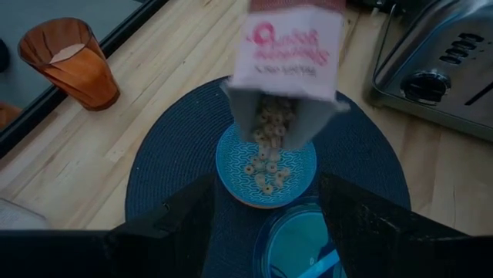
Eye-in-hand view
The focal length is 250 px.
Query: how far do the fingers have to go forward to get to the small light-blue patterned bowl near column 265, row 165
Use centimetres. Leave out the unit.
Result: 17
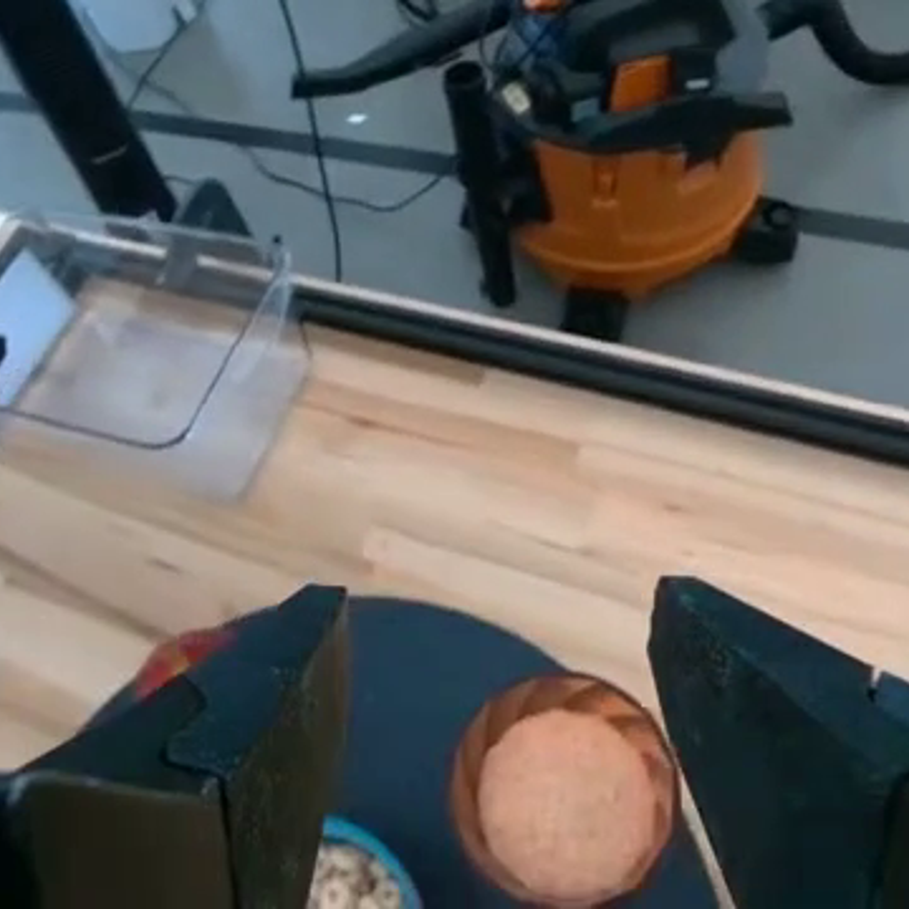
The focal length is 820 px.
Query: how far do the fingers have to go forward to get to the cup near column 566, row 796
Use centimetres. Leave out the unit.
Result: 16
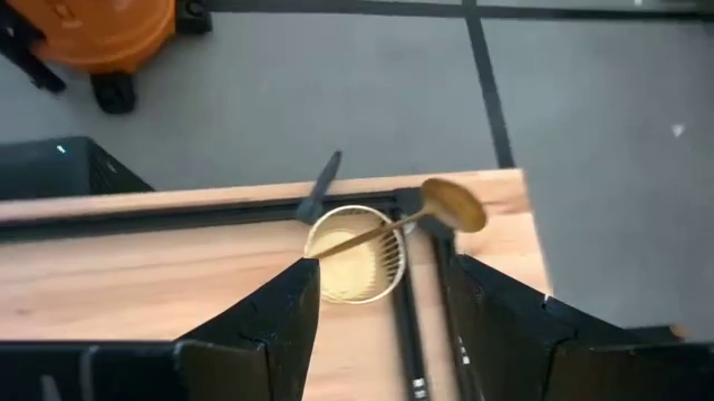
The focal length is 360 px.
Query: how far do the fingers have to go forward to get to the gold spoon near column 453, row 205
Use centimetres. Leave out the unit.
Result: 13
